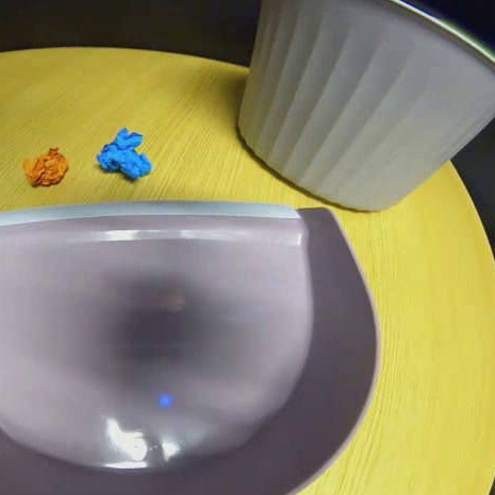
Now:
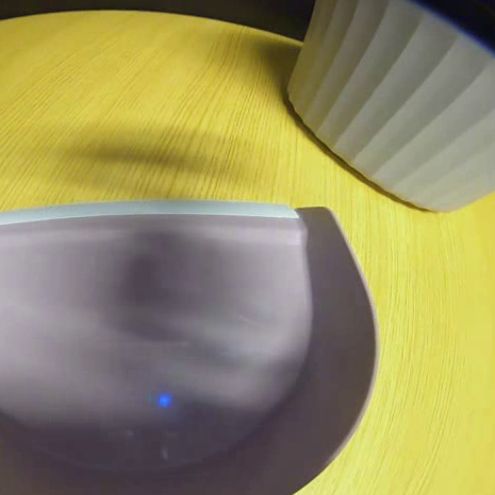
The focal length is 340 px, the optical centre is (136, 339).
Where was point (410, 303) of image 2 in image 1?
hidden
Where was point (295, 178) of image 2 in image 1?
[242, 187]
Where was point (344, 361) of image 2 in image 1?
on the gripper
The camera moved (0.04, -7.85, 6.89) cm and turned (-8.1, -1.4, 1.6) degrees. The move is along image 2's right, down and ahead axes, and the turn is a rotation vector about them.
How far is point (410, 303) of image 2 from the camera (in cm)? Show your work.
Match in image 1: hidden, so can't triangulate
Depth by eye ≈ 14.8 cm
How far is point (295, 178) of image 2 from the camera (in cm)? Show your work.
Match in image 1: (242, 187)
Lens distortion: too large to triangulate
Depth by eye ≈ 16.1 cm
